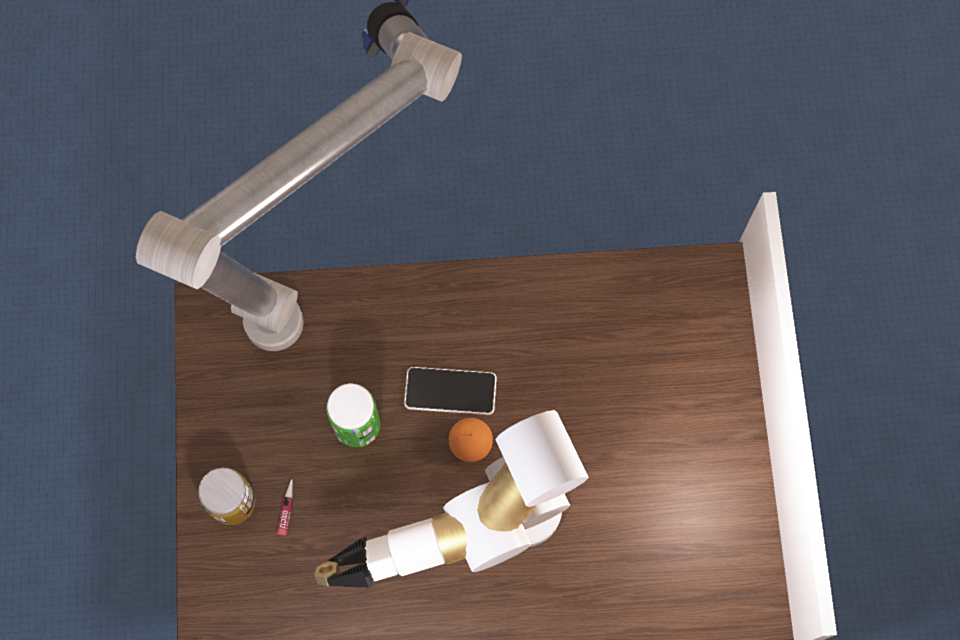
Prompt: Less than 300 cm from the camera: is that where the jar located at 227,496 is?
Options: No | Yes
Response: Yes

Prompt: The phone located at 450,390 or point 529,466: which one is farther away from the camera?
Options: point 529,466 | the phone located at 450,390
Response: the phone located at 450,390

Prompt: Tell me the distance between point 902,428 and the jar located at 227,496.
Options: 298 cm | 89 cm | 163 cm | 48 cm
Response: 163 cm

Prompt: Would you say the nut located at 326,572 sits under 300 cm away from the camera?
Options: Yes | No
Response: Yes

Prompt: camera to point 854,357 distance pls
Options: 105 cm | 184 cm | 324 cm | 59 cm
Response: 324 cm

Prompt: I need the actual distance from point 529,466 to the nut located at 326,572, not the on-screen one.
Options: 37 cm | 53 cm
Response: 37 cm

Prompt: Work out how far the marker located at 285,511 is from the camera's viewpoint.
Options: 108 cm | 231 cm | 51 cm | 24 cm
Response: 231 cm

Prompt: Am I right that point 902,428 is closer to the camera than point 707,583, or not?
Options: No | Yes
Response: No

